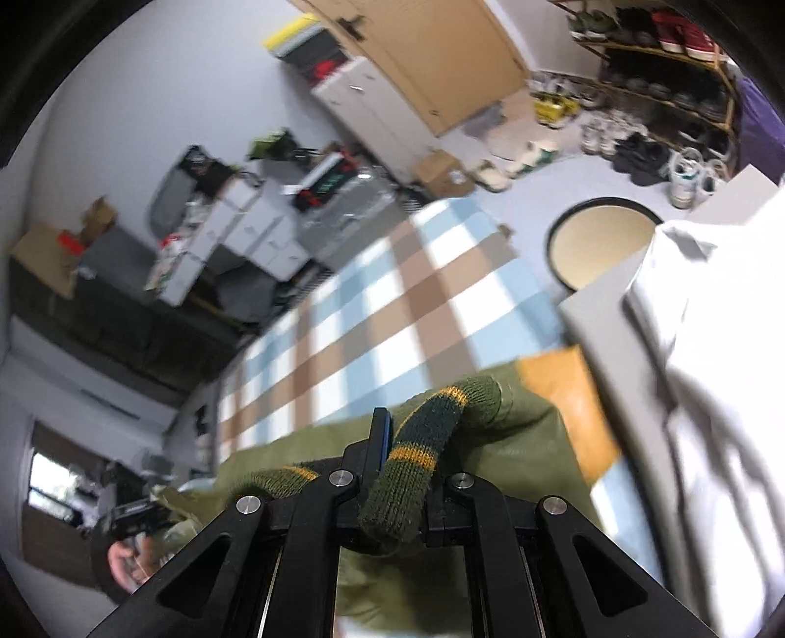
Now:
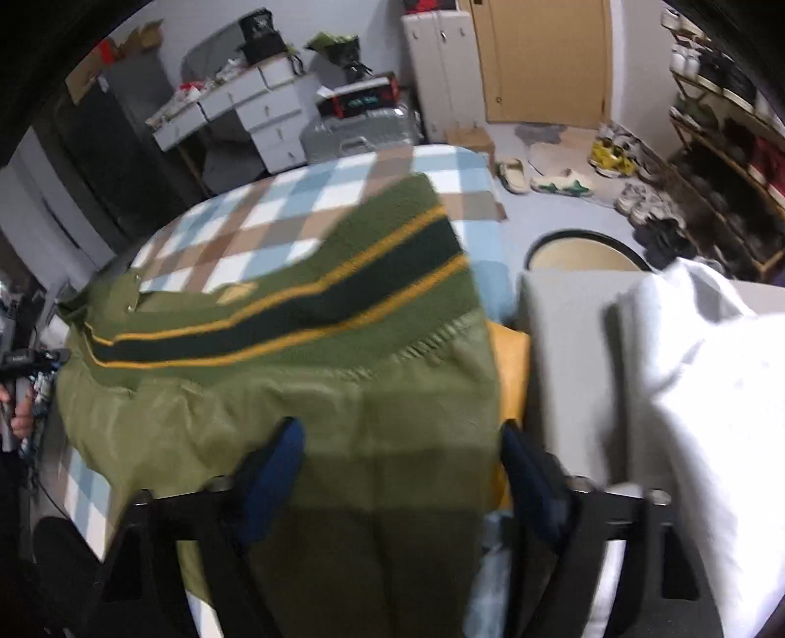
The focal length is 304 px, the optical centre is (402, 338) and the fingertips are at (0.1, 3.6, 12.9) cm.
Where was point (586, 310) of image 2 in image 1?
[608, 313]
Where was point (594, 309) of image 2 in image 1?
[613, 308]
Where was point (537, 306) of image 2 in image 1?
[578, 329]
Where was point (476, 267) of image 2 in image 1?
[522, 309]
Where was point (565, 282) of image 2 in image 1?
[590, 295]
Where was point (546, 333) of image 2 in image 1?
[592, 342]
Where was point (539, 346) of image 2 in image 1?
[590, 351]
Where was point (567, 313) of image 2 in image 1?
[600, 319]
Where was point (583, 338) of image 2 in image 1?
[615, 330]
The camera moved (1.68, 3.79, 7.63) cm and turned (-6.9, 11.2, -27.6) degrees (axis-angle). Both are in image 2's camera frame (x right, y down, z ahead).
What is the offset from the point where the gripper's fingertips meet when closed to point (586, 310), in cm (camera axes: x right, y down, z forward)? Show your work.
Match in image 1: (608, 313)
Lens distortion: too large to triangulate
Depth: about 14.5 cm
Right of the camera: about 10.1 cm
Down from the camera: about -1.5 cm
From the fingertips = (right, down, depth) - fingertips = (10.1, -1.5, 14.5) - (0.1, 3.6, 12.9) = (10.0, -5.1, 1.6) cm
Between the fingers? no
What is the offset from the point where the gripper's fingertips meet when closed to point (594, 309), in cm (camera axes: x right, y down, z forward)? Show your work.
Match in image 1: (613, 308)
Lens distortion: too large to triangulate
Depth: about 14.4 cm
Right of the camera: about 10.7 cm
Down from the camera: about -1.6 cm
From the fingertips = (right, down, depth) - fingertips = (10.7, -1.6, 14.4) - (0.1, 3.6, 12.9) = (10.6, -5.2, 1.5) cm
Between the fingers? no
